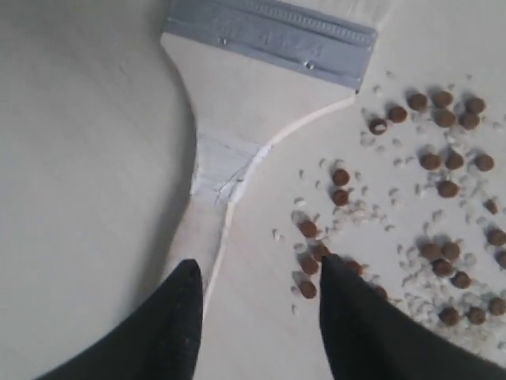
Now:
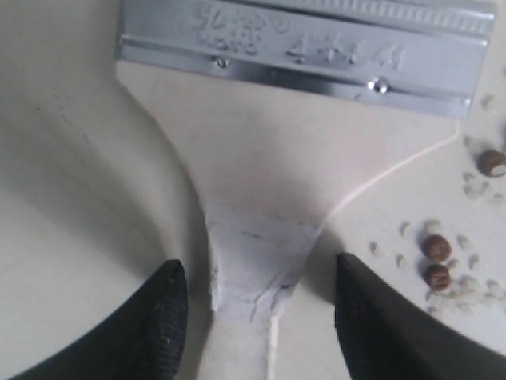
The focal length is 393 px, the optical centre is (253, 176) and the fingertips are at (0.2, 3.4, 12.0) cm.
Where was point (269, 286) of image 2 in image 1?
[230, 180]
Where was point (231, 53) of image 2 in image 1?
[228, 35]
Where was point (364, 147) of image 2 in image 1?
[298, 99]
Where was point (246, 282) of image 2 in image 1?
[216, 176]
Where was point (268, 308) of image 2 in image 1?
[227, 195]
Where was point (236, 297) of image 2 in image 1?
[207, 186]
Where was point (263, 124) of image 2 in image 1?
[242, 78]
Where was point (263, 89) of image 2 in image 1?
[244, 58]
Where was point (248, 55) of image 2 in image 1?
[238, 38]
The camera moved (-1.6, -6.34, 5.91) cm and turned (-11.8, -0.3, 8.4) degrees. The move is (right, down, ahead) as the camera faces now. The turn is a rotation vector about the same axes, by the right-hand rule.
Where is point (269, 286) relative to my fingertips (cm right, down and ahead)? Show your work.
In image 1: (230, 180)
Lens distortion: small
Without the rotation = (230, 180) rotated by (11.8, 0.3, -8.4) degrees = (226, 102)
Parallax in y = 102 - 286 = -184 px
Pixels from centre = 102 - 176 = -74 px
Depth = (focal length * move down - pixels from centre * move ahead) / parallax = (393 * (-6.34) - (-74) * 5.91) / (-184) = (-2491.62 - (-437.34)) / (-184) = -2054.28 / (-184) = 11.2 cm
Right of the camera = (x - centre x) * depth / focal length = (269 - 253) * 11.2 / 393 = 0.5 cm
Down from the camera = (y - centre y) * depth / focal length = (286 - 176) * 11.2 / 393 = 3.1 cm
Offset = (right, down, depth) - fingertips = (0.5, 3.1, 11.2) - (0.2, 3.4, 12.0) = (0.3, -0.3, -0.8) cm
Would closing now pinch that exact spot? yes
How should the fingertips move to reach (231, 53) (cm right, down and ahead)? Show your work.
In image 1: (228, 35)
Lens distortion: small
Without the rotation = (228, 35) rotated by (11.8, 0.3, -8.4) degrees = (199, -59)
Parallax in y = -59 - 53 = -112 px
Pixels from centre = -59 - 176 = -235 px
Depth = (focal length * move down - pixels from centre * move ahead) / parallax = (393 * (-6.34) - (-235) * 5.91) / (-112) = (-2491.62 - (-1388.85)) / (-112) = -1102.77 / (-112) = 9.8 cm
Right of the camera = (x - centre x) * depth / focal length = (231 - 253) * 9.8 / 393 = -0.5 cm
Down from the camera = (y - centre y) * depth / focal length = (53 - 176) * 9.8 / 393 = -3.1 cm
Offset = (right, down, depth) - fingertips = (-0.5, -3.1, 9.8) - (0.2, 3.4, 12.0) = (-0.7, -6.5, -2.2) cm
Would closing now pinch that exact spot? no
